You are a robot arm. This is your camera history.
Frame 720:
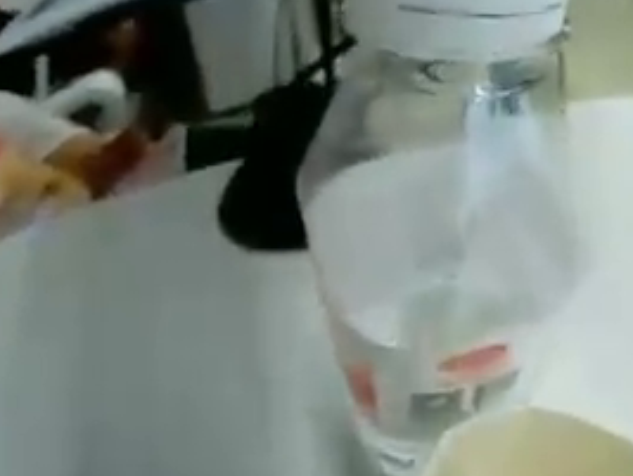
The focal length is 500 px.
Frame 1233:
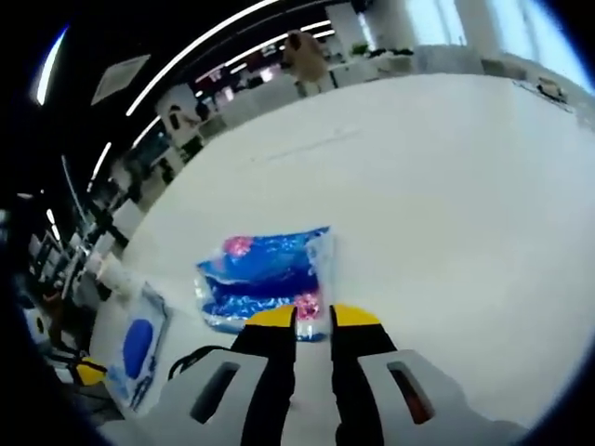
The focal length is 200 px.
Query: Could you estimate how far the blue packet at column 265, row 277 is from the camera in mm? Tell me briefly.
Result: Close to 160 mm.
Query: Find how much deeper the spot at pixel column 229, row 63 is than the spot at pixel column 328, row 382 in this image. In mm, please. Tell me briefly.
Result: by 2392 mm
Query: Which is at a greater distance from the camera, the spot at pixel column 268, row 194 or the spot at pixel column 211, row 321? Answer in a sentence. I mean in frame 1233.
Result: That's the spot at pixel column 268, row 194.
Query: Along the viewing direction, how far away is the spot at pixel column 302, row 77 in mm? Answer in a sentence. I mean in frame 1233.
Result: I'd estimate 2184 mm.
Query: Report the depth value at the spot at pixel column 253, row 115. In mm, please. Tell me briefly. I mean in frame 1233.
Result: 976 mm or so.
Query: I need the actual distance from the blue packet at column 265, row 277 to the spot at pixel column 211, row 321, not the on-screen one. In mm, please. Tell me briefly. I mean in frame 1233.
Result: Looks like 81 mm.
